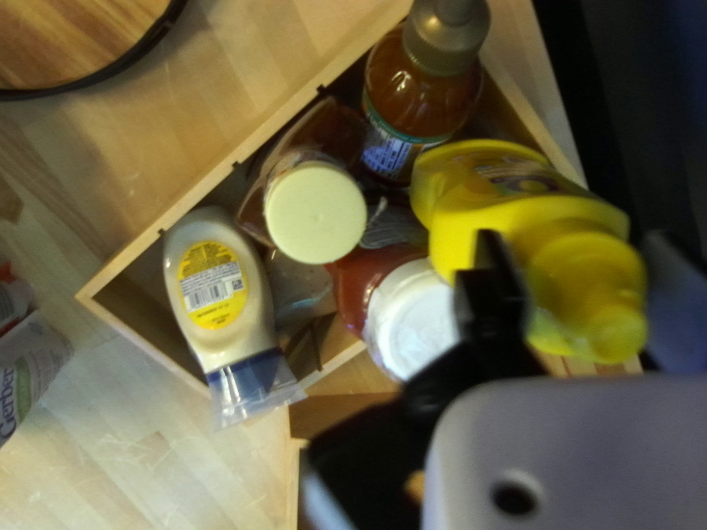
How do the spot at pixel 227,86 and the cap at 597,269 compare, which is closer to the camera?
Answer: cap at 597,269
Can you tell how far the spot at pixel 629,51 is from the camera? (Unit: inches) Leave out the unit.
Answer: 20.8
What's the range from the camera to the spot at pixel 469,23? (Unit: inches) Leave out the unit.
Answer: 7.4
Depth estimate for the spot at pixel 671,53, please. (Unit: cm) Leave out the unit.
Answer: 48.3
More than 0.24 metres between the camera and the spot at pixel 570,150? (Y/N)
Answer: Y.
